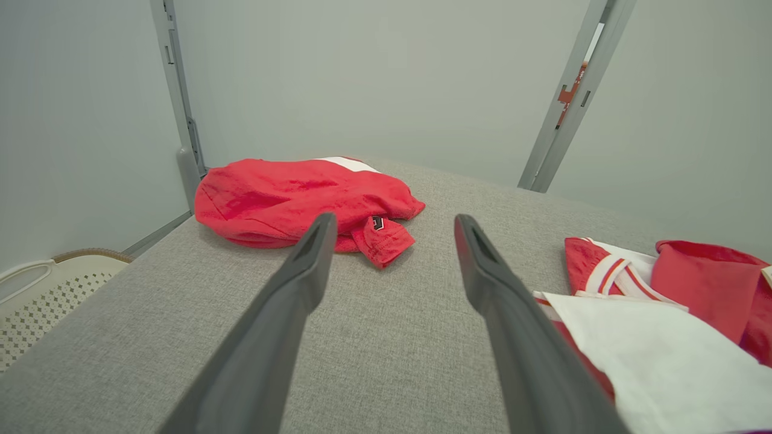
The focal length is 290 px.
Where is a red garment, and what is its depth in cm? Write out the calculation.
Pixel: (263, 198)
Edges: (198, 189), (389, 220)
Span in the image = √((389 - 198)² + (220 - 189)²) = 193 px
Actual span ≈ 19.4 cm
Depth = focal length · actual span / span in the image = 290 · 19.4 / 193 = 29.2 cm
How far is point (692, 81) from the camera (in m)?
0.563
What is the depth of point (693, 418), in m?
0.137
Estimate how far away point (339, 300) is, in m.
0.234
